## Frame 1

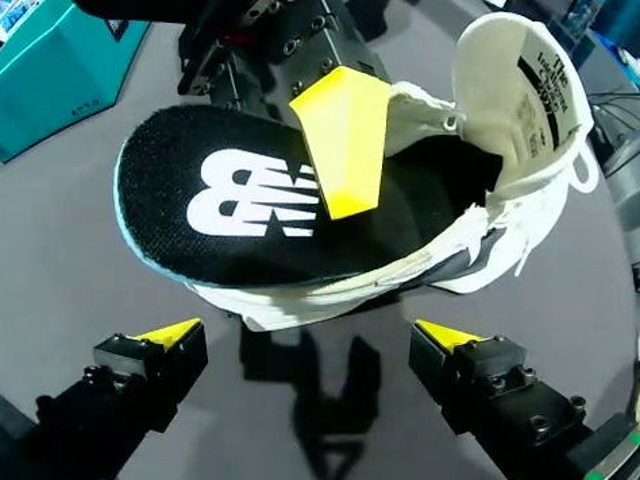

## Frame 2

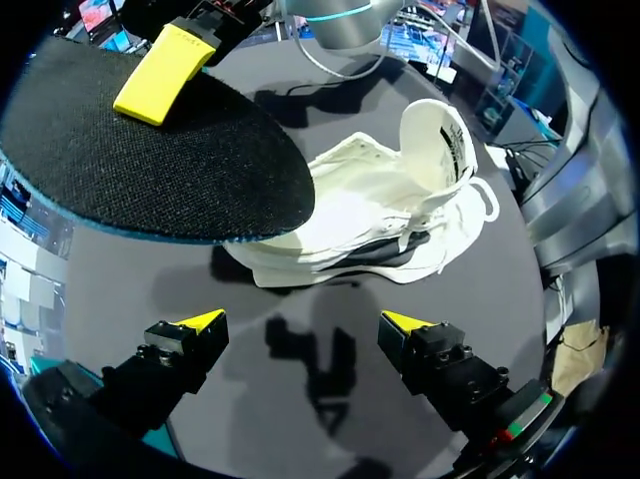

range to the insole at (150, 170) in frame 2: 4.6 cm
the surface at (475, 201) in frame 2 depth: 18.4 cm
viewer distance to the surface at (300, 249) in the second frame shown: 14.3 cm
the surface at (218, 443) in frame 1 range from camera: 16.4 cm
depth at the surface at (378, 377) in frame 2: 18.0 cm
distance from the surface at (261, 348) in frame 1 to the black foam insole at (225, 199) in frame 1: 14.7 cm
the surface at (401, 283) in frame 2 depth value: 21.5 cm
